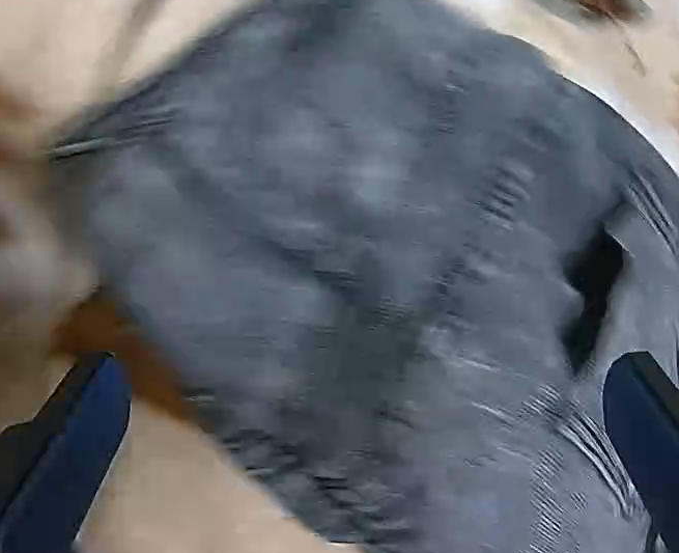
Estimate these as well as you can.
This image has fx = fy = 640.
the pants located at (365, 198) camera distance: 0.17 metres
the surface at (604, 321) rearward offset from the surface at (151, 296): 0.05 metres
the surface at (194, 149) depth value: 0.15 metres
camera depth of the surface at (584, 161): 0.21 metres
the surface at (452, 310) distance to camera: 0.16 metres
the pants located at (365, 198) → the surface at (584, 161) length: 0.09 metres
